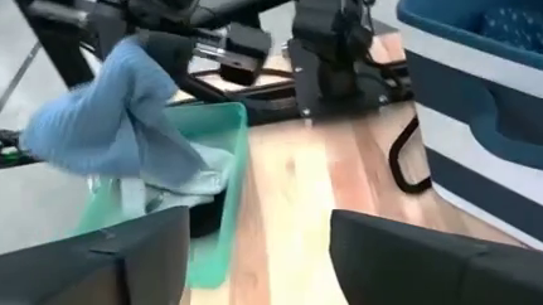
**Question:** Depth estimate for the surface at 378,83, please. Give it in centimetres. Round it. Reply in plain English.
**Answer:** I'd estimate 62 cm.

**Question:** camera to the surface at 347,91 distance pls
Give it in centimetres. Round it. Reply in plain English.
**Answer:** About 61 cm.

**Question:** the camera and the surface at 301,203 more than 22 cm apart? (yes/no)
**Answer:** Yes.

